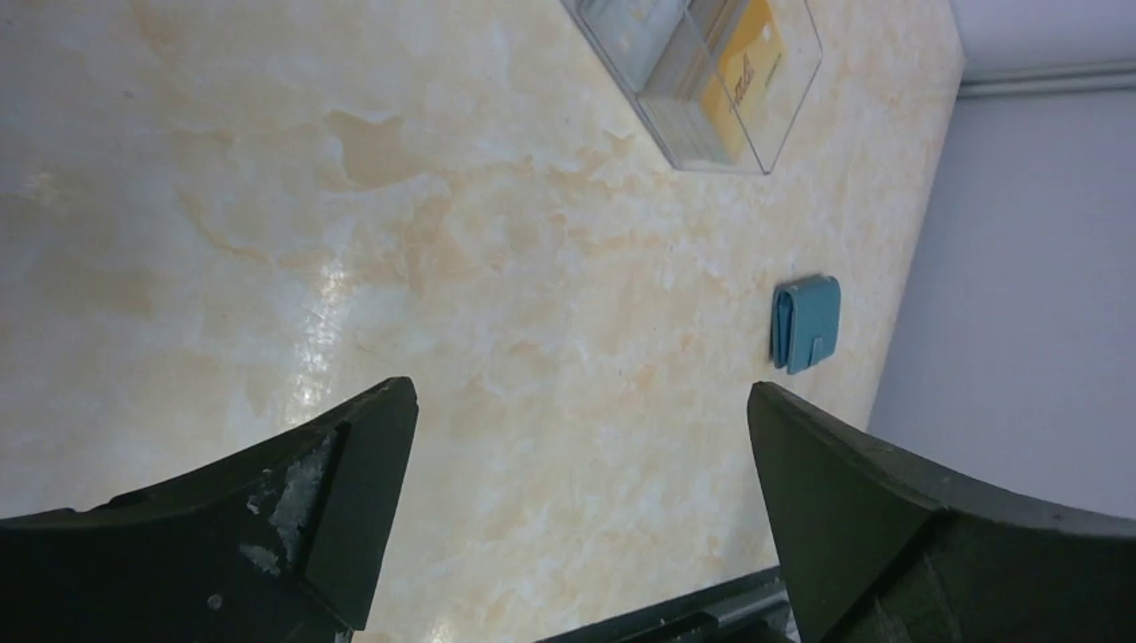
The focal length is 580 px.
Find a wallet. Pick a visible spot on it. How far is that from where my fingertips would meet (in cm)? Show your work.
Where the fingertips would meet: pixel (577, 397), depth ≈ 14.9 cm
Wallet: pixel (807, 300), depth ≈ 51.2 cm
Ahead = object depth - fingertip depth = 51.2 - 14.9 = 36.3 cm
Right of the fingertips ≈ 20.4 cm
Down from the fingertips ≈ -3.8 cm
Straight-line distance = √(ahead² + right² + down²) = √(36.3² + 20.4² + (-3.8)²) = 41.8 cm
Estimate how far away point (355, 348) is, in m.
0.238
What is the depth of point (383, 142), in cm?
22.8
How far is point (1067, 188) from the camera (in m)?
0.751
